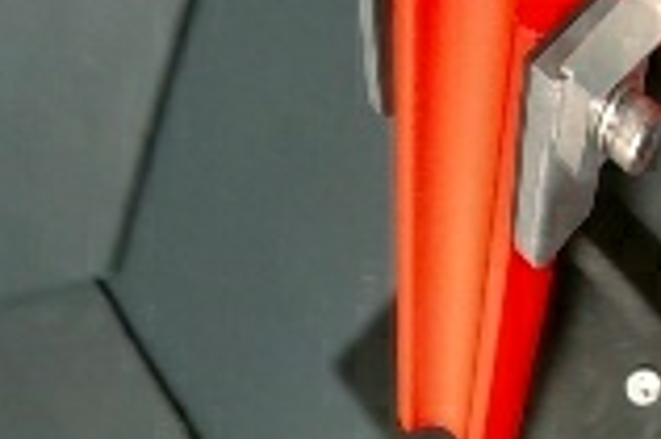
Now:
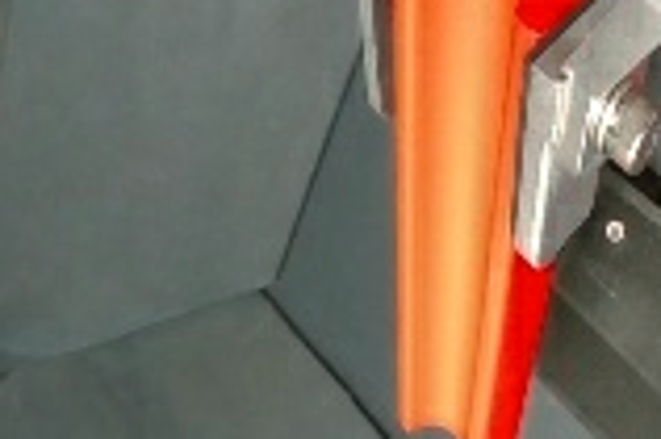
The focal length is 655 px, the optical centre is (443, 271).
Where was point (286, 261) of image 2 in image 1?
[127, 249]
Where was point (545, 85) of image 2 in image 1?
moved
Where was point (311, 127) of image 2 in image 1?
[141, 73]
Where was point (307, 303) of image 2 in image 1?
[147, 303]
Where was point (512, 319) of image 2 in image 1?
moved
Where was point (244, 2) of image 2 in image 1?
out of view
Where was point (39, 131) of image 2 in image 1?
out of view
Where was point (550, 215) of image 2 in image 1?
moved
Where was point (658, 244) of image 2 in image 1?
hidden
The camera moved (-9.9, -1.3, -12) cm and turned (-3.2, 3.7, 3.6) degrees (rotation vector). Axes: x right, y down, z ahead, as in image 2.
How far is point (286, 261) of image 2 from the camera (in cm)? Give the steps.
Match in image 1: (127, 249)
Lens distortion: small
With the camera's turn undone = (127, 249) rotated by (3.2, -3.7, -3.6) degrees = (70, 233)
Shift in x = 70 - 286 = -216 px
Pixels from centre = 70 - 443 = -373 px
Depth = (focal length * move right - pixels from centre * move ahead) / shift = (655 * (-9.9) - (-373) * (-12)) / (-216) = (-6484.5 - 4476) / (-216) = -10960.5 / (-216) = 50.7 cm
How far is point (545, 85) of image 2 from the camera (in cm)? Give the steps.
Match in image 1: it moved, so can't triangulate
Estimated depth ~ 10.8 cm
